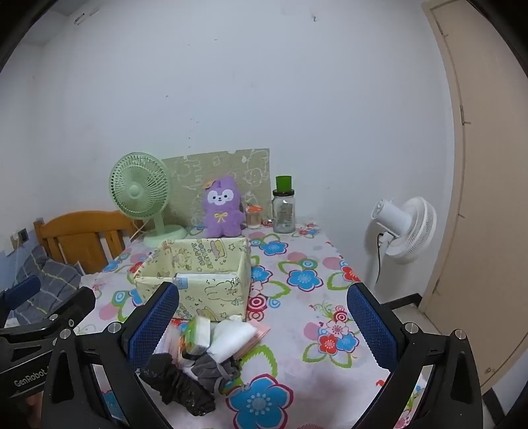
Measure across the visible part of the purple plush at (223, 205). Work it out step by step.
Physical size ≈ 12.8 cm
Endpoints: (203, 207), (239, 205)
Size in the image = √((239 − 203)² + (207 − 205)²) = 36 px
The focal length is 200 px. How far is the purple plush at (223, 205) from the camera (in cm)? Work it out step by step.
Depth = focal length × physical size ÷ size in the image = 200 × 12.8 ÷ 36 = 71.1 cm
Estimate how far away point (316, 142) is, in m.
0.718
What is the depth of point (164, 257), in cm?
41.1
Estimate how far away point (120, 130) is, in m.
0.631
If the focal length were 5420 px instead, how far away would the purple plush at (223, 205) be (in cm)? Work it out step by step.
Depth = focal length × physical size ÷ size in the image = 5420 × 12.8 ÷ 36 = 1927.1 cm
